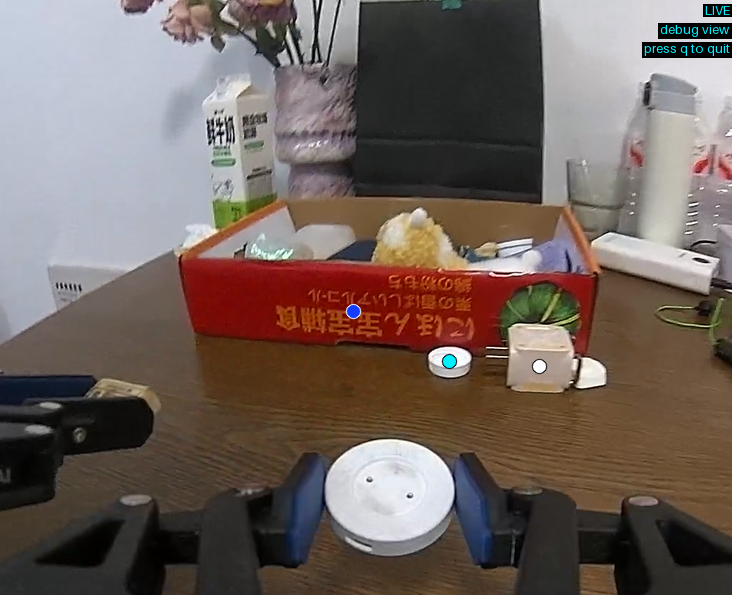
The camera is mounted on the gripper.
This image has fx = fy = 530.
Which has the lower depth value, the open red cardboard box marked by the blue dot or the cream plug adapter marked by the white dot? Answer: the cream plug adapter
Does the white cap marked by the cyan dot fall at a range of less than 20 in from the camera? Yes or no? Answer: yes
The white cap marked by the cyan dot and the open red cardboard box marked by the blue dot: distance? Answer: 3.2 in
